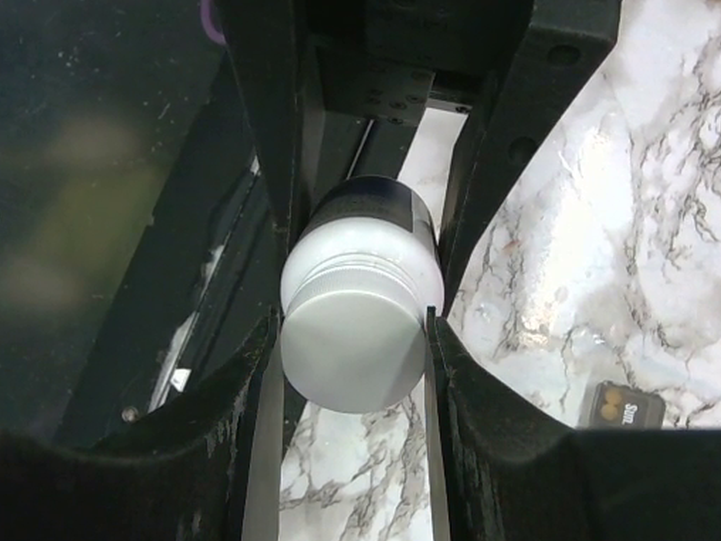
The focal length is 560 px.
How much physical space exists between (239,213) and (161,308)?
0.287 ft

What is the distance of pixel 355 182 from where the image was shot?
0.620ft

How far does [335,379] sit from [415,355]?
0.022m

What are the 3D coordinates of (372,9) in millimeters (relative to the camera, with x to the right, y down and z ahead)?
(3, -69, 145)

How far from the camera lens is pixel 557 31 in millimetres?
122

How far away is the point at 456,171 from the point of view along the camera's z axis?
19.0 centimetres

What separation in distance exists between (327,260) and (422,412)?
0.240 meters

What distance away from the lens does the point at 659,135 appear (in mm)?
375

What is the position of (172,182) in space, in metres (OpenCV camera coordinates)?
(-0.139, -0.065, 0.417)

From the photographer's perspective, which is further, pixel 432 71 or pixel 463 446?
pixel 432 71

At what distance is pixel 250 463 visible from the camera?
3.54 inches

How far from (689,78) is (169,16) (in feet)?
1.289

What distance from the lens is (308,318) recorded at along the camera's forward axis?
14.0cm

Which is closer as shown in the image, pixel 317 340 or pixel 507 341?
pixel 317 340

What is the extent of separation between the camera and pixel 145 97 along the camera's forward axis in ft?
1.415

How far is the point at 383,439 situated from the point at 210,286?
16.1cm

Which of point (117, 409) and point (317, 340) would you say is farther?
point (117, 409)

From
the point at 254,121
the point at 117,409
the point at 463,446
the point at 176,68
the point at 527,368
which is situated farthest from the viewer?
the point at 176,68

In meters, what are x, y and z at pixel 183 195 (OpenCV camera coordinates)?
(-0.130, -0.056, 0.415)

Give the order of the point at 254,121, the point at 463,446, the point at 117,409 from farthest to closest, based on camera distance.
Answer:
the point at 117,409, the point at 254,121, the point at 463,446

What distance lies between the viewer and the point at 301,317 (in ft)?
0.459

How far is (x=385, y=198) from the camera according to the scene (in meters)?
0.180

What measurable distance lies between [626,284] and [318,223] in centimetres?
27.2
